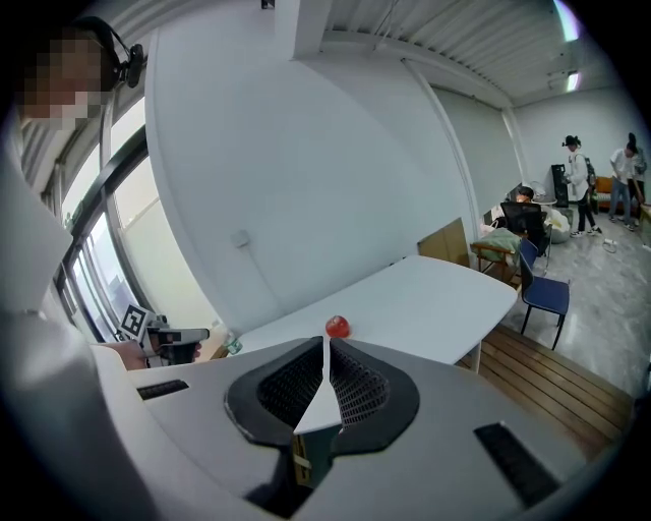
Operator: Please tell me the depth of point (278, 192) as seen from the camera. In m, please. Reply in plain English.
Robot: Its depth is about 0.777 meters.
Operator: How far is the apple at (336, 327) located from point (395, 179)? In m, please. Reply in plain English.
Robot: Looks like 0.980 meters.
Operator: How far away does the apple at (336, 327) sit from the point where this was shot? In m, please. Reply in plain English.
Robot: It's roughly 0.473 meters from the lens.
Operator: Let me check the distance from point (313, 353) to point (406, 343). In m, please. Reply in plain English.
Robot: Looks like 0.397 meters.
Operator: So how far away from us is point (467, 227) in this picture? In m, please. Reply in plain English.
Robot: Maybe 1.155 meters.
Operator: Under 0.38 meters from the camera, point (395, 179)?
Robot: No
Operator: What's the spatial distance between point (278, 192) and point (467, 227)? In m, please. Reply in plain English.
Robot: About 1.642 meters.
